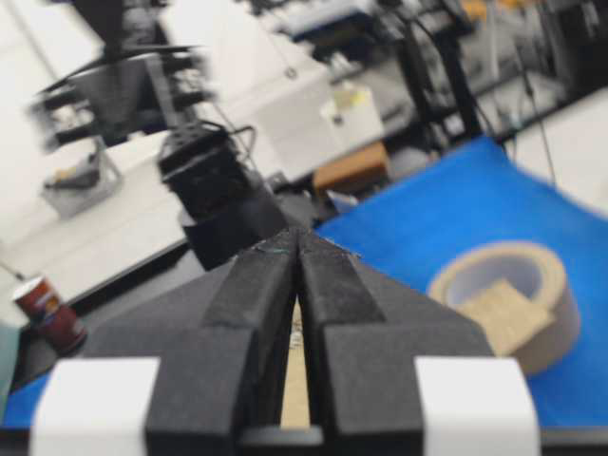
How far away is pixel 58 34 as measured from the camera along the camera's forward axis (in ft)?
10.470

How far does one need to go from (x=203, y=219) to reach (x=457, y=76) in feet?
1.125

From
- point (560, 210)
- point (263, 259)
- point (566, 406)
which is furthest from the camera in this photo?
point (560, 210)

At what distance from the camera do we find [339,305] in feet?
0.279

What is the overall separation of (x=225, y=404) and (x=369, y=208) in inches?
24.59

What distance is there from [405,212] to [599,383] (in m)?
0.297

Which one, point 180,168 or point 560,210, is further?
point 180,168

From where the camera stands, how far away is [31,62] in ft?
10.671

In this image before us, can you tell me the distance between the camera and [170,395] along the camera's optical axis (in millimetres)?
64

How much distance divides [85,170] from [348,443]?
12.742 ft

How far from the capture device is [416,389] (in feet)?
0.213

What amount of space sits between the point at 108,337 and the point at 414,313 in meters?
0.039

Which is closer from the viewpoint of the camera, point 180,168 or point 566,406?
point 566,406

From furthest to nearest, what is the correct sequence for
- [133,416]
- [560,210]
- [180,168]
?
1. [180,168]
2. [560,210]
3. [133,416]

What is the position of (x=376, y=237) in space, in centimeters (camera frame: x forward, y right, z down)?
(62.7, 8.6, 1.5)

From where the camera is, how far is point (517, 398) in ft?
0.210

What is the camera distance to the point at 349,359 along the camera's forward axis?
0.226 ft

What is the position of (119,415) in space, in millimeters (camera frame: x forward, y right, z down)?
(62, -18, 20)

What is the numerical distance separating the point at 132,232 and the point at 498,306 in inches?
107.91

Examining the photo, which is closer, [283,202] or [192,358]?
[192,358]

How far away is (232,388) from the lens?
0.212 feet

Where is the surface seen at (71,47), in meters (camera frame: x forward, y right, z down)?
(3.223, -1.185, -0.946)

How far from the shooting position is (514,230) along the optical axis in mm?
538
